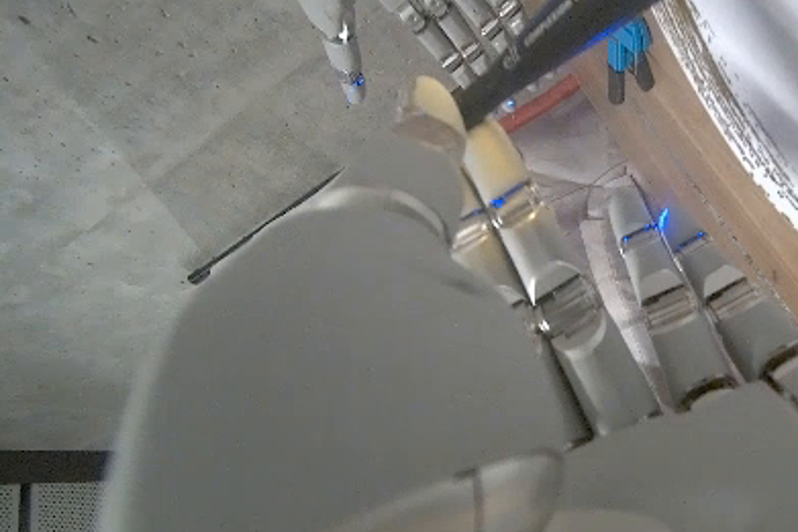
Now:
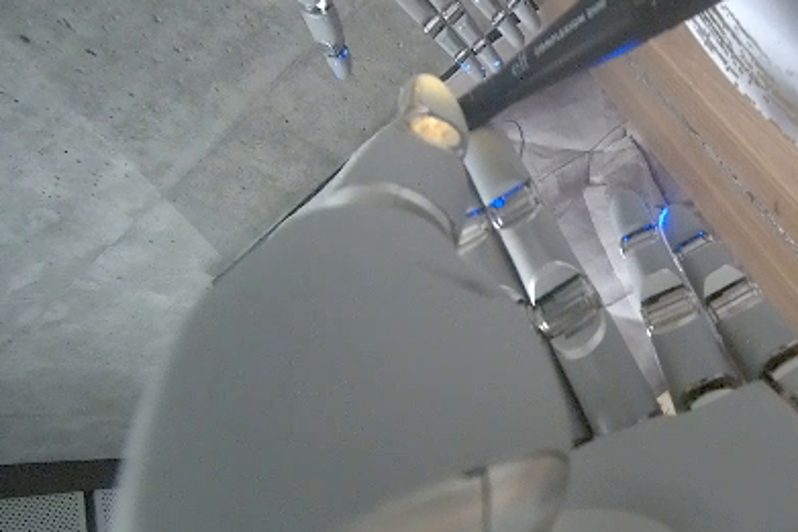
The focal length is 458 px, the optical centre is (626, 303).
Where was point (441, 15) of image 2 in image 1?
[460, 53]
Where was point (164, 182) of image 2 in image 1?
[150, 173]
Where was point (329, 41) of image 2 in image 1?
[346, 69]
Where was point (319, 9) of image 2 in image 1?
[341, 39]
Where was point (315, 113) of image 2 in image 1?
[315, 118]
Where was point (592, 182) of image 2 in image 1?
[590, 216]
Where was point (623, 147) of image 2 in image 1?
[622, 185]
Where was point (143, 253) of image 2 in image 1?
[119, 242]
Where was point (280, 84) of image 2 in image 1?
[283, 88]
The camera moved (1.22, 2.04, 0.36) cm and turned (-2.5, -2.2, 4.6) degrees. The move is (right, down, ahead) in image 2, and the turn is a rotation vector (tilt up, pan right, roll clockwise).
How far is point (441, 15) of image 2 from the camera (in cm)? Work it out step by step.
Match in image 1: (460, 53)
Lens distortion: small, but non-square pixels can throw off triangulation
Estimated depth ≈ 37.9 cm
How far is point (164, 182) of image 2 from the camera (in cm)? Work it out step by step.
Match in image 1: (150, 173)
Lens distortion: small, but non-square pixels can throw off triangulation
Estimated depth ≈ 79.8 cm
